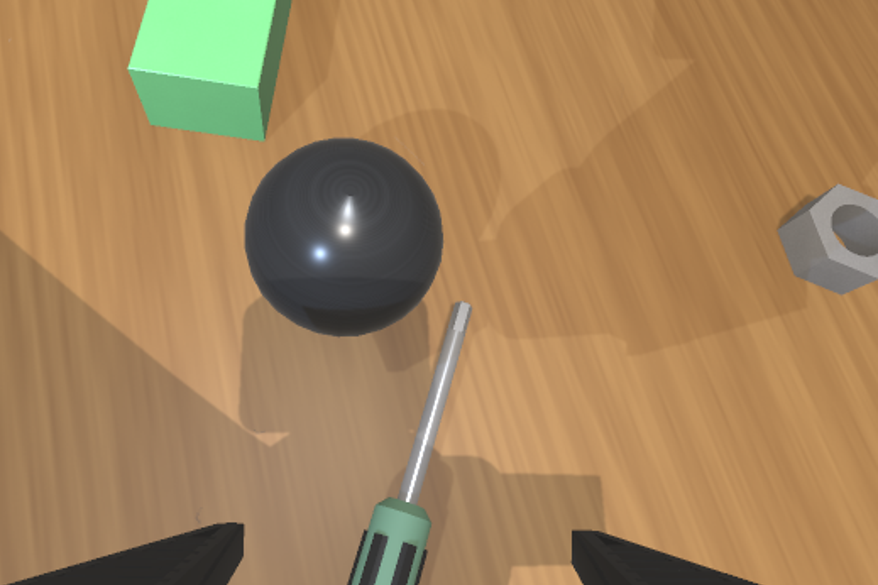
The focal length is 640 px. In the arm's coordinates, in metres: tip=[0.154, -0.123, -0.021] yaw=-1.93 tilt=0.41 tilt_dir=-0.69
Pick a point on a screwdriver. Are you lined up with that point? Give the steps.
Screwdriver: at (400, 523)
Where the gripper would land: (384, 538)
Gap right in the picture ≈ 0.004 m
Gap up in the picture ≈ 0.004 m
Picture right, in the arm's axes = (cos(yaw), sin(yaw)) = (cos(-1.93), sin(-1.93)) = (-0.352, -0.936)
Picture up, in the arm's axes = (-sin(yaw), cos(yaw)) = (0.936, -0.352)
Move = gap right × picture right + gap up × picture up = 0.004 × (-0.352, -0.936) + 0.004 × (0.936, -0.352) = (0.002, -0.005) m
Target = tip + move = (0.154, -0.123) + (0.002, -0.005) = (0.156, -0.128) m
Distance to move = √(0.002² + (-0.005)²) = 0.005 m
Lined up (within 0.02 m)? 0.005 < 0.02, so yes
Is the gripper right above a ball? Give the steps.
Ball: at (344, 237)
Where the gripper would land: (384, 538)
Gap right in the picture ≈ -0.015 m
Gap up in the picture ≈ 0.069 m
Picture right, in the arm's axes = (cos(yaw), sin(yaw)) = (cos(-1.93), sin(-1.93)) = (-0.352, -0.936)
Picture up, in the arm's axes = (-sin(yaw), cos(yaw)) = (0.936, -0.352)
Move = gap right × picture right + gap up × picture up = -0.015 × (-0.352, -0.936) + 0.069 × (0.936, -0.352) = (0.070, -0.010) m
Target = tip + move = (0.154, -0.123) + (0.070, -0.010) = (0.224, -0.133) m
Distance to move = √(0.070² + (-0.010)²) = 0.071 m
Lined up (within 0.02 m)? 0.071 ≥ 0.02, so no
